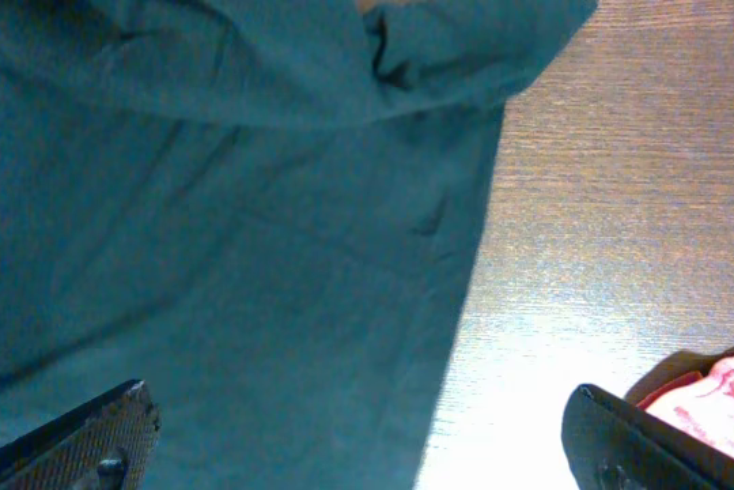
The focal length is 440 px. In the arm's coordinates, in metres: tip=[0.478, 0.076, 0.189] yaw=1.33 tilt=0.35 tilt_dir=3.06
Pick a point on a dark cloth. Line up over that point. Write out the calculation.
Dark cloth: at (210, 158)
Where the gripper would land: (377, 271)
Offset right in the picture ≈ -0.112 m
Offset up in the picture ≈ 0.073 m
Picture right, in the arm's axes = (cos(yaw), sin(yaw)) = (cos(1.33), sin(1.33)) = (0.238, 0.971)
Picture up, in the arm's axes = (-sin(yaw), cos(yaw)) = (-0.971, 0.238)
Move = offset right · picture right + offset up · picture up = -0.112 · (0.238, 0.971) + 0.073 · (-0.971, 0.238) = (-0.098, -0.091) m
Goal = tip + move = (0.478, 0.076) + (-0.098, -0.091) = (0.380, -0.015) m
Length of the move = √((-0.098)² + (-0.091)²) = 0.134 m
Lined up before the move (within 0.02 m)? 0.134 ≥ 0.02, so no
